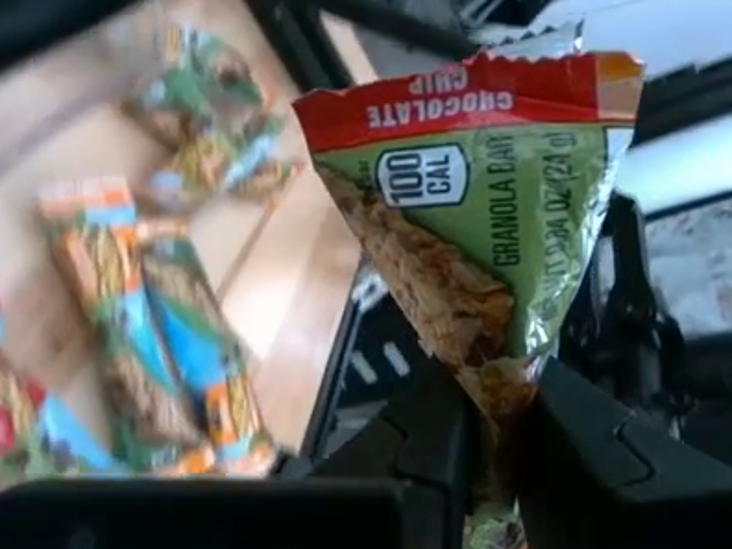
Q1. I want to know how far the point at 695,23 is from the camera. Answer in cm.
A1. 277.4

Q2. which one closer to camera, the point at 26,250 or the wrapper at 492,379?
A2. wrapper at 492,379

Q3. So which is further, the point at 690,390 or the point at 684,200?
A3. point at 684,200

